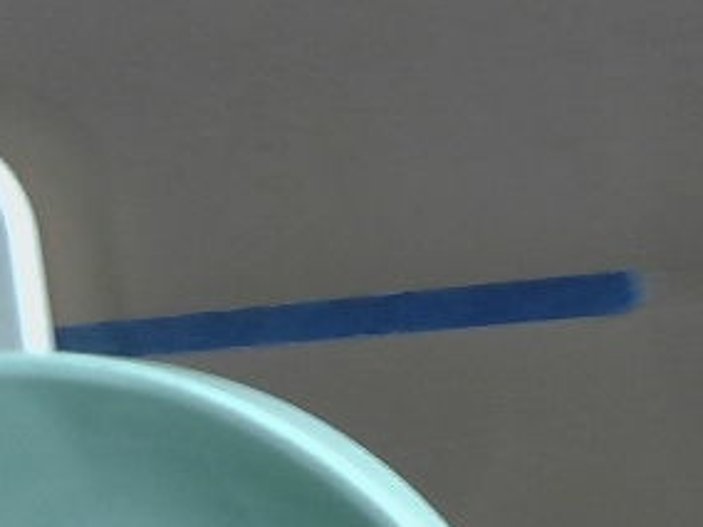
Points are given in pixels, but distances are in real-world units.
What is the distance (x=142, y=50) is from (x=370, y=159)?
66mm

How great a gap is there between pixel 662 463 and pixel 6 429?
140 mm

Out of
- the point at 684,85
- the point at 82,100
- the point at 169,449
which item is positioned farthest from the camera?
the point at 82,100

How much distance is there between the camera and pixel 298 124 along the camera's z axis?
27.8 centimetres

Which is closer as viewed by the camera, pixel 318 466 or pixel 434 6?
pixel 318 466

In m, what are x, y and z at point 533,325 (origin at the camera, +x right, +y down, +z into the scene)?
(0.042, 0.014, 0.261)

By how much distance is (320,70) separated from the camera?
27.6 centimetres

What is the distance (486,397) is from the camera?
10.46 inches

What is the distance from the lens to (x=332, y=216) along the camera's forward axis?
0.28 metres

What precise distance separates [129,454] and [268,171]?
0.10 meters

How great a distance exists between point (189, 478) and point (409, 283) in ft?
0.30

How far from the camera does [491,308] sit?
0.26m

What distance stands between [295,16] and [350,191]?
4.5 centimetres

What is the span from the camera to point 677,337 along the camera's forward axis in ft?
0.82

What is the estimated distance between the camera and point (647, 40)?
24.9 centimetres

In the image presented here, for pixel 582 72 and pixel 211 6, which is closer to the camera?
pixel 582 72

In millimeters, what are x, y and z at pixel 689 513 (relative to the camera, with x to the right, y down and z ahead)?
(75, 56, 251)

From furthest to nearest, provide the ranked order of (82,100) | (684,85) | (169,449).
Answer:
(82,100)
(684,85)
(169,449)

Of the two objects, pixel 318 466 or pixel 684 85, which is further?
pixel 684 85

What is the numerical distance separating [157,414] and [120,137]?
122 millimetres

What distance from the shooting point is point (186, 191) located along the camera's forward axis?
0.29 m

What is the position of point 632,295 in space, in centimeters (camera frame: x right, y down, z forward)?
(6.3, 0.7, 25.3)

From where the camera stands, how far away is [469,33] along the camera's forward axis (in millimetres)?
263
